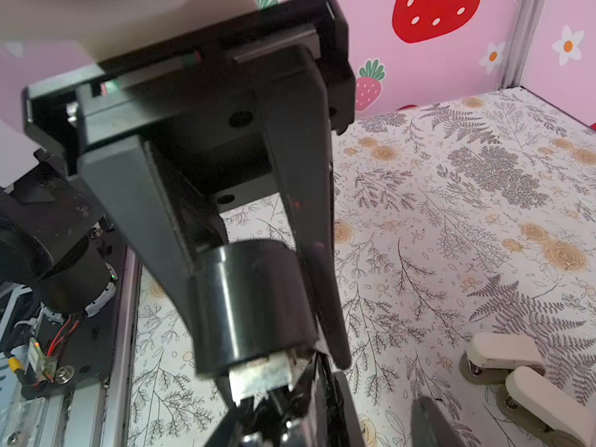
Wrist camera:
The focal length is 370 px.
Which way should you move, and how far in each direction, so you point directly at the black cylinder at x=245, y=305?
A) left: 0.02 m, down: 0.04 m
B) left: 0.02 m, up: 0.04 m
B
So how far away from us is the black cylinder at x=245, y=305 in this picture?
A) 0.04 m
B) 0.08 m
B
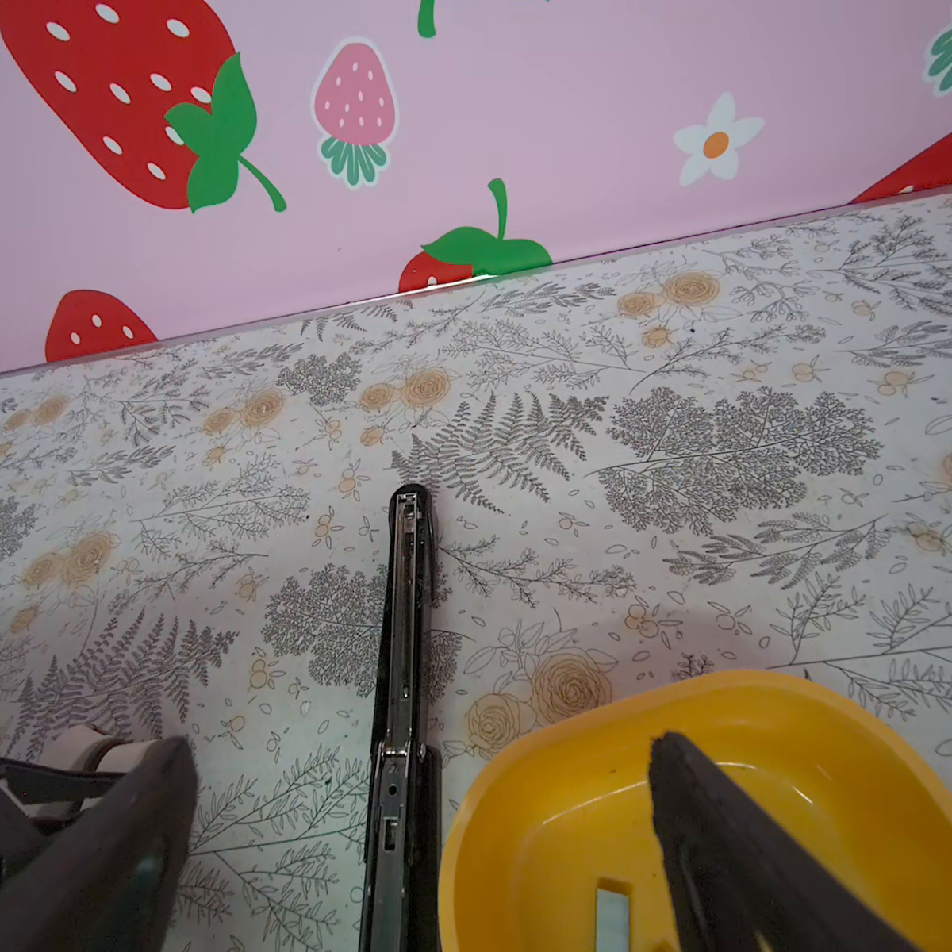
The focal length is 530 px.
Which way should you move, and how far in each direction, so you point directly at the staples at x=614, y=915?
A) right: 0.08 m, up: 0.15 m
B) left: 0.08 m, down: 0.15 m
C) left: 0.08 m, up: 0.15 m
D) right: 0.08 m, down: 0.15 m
D
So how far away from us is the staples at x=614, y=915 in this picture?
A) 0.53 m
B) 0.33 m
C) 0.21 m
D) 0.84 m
C
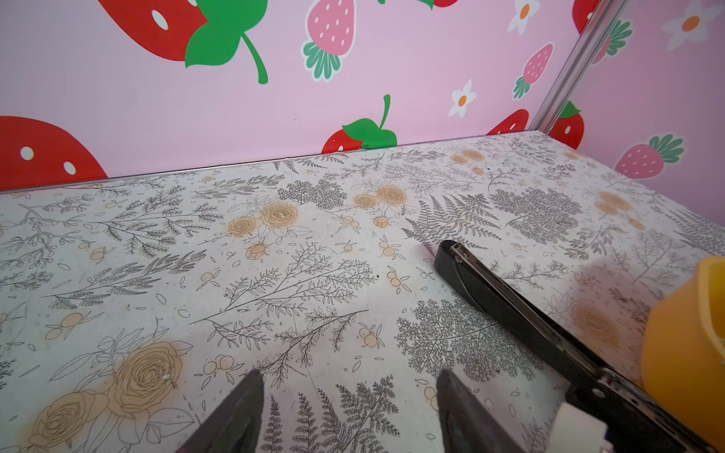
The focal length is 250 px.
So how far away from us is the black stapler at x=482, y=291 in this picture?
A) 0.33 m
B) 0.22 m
B
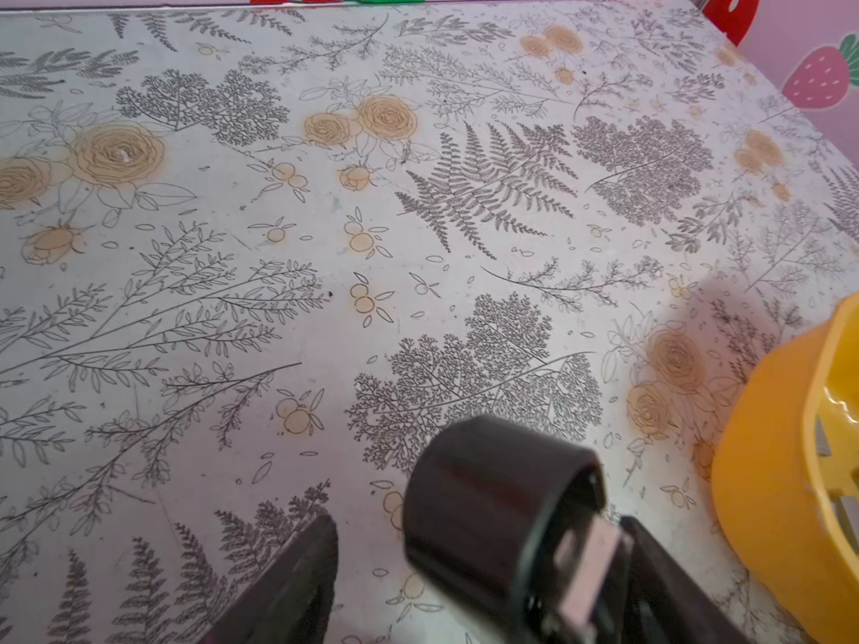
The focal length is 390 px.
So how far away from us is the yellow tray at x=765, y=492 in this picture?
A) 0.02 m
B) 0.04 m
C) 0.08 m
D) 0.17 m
D
